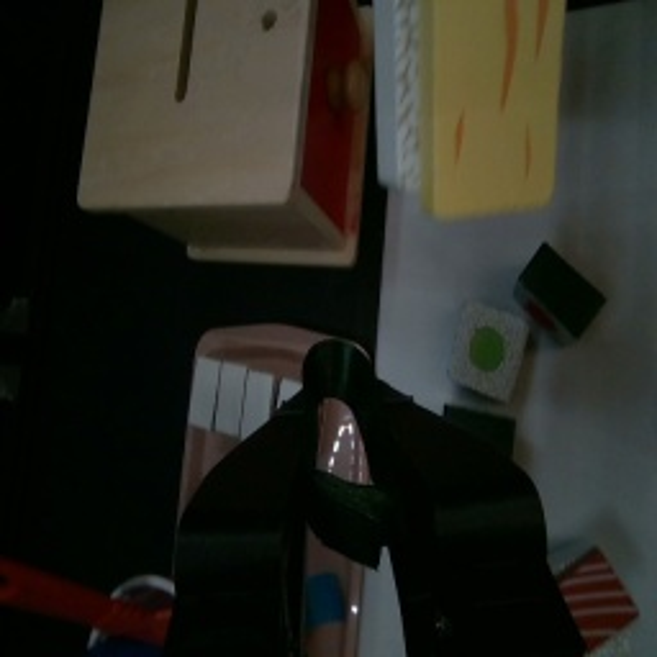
Point (196,565) closer than 16 centimetres to the lens? True or false? True
Range to point (514,514)? Round it. 7 centimetres
camera to point (465,514) distance pls
Round it. 7 centimetres
how far apart point (465,514) and point (514,514)
Round it. 1 centimetre
